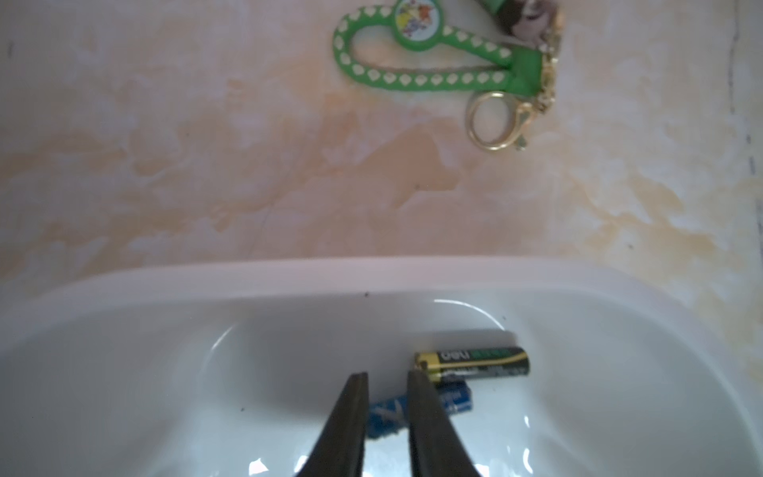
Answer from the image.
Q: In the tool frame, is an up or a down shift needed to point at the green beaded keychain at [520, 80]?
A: up
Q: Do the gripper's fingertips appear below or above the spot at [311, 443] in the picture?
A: Above.
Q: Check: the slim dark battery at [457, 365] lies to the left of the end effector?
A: No.
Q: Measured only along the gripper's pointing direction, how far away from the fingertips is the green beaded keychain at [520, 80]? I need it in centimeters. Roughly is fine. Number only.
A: 7
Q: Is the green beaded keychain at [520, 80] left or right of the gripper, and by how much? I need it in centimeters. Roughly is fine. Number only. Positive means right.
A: 6
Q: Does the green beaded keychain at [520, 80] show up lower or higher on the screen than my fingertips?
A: Higher.
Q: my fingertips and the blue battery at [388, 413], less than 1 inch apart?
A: Yes.
